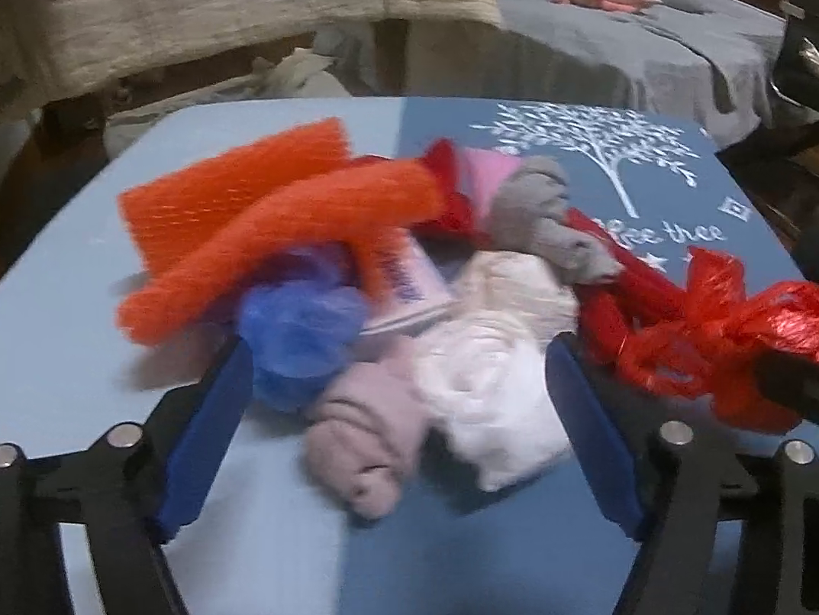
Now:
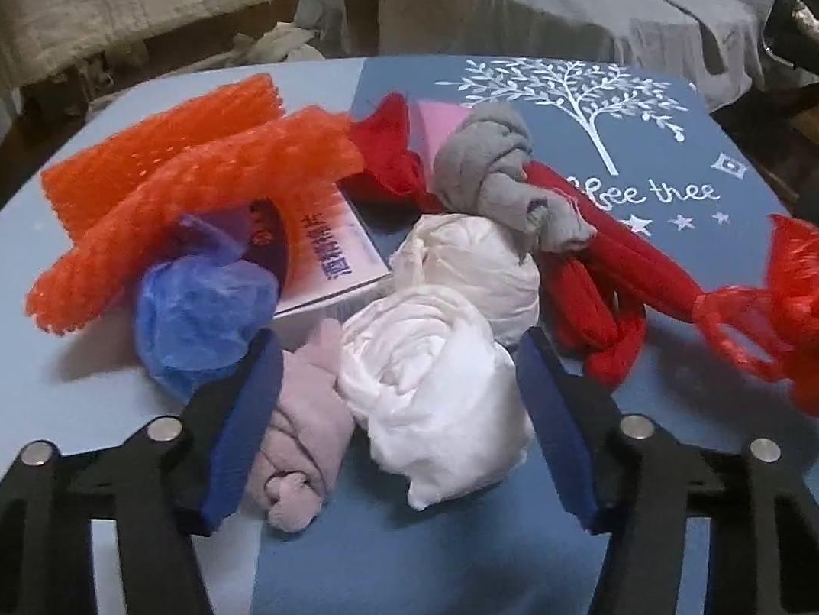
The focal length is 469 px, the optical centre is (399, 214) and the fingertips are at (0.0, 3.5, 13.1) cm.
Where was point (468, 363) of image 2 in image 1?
[529, 373]
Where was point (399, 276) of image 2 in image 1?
[463, 303]
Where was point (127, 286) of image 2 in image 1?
[226, 304]
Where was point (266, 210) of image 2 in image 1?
[342, 242]
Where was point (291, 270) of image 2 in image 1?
[368, 294]
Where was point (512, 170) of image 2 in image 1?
[556, 216]
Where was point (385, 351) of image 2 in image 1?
[460, 364]
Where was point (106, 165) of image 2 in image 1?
[188, 192]
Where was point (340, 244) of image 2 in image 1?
[409, 274]
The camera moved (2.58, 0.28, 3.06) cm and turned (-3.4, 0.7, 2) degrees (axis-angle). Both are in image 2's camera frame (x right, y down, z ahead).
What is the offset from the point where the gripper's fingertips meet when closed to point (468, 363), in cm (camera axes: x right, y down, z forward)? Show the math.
Match in image 1: (529, 373)
Lens distortion: too large to triangulate
Depth ≈ 12.7 cm
Right of the camera ≈ 2.0 cm
Down from the camera ≈ 4.2 cm
From the fingertips = (right, down, depth) - fingertips = (2.0, 4.2, 12.7) - (0.0, 3.5, 13.1) = (2.0, 0.7, -0.4) cm
Would the fingertips close on that exact spot? yes
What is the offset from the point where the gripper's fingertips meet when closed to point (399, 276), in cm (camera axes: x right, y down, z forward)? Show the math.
Match in image 1: (463, 303)
Lens distortion: small
Without the rotation = (463, 303) rotated by (3.4, -0.7, -2) degrees = (459, 272)
Parallax in x = 459 - 399 = 60 px
Pixels from centre = 459 - 399 = 60 px
Depth = (focal length × move right - pixels from centre × move ahead) / parallax = (469 × 2.58 - 60 × 3.06) / 60 = (1210.02 - 183.6) / 60 = 1026.42 / 60 = 17.1 cm
Right of the camera = (x - centre x) × depth / focal length = (399 - 399) × 17.1 / 469 = 0.0 cm
Down from the camera = (y - centre y) × depth / focal length = (276 - 214) × 17.1 / 469 = 2.3 cm
From the fingertips = (right, down, depth) - fingertips = (0.0, 2.3, 17.1) - (0.0, 3.5, 13.1) = (0.0, -1.2, 4.0) cm
Would the fingertips close on that exact spot? no
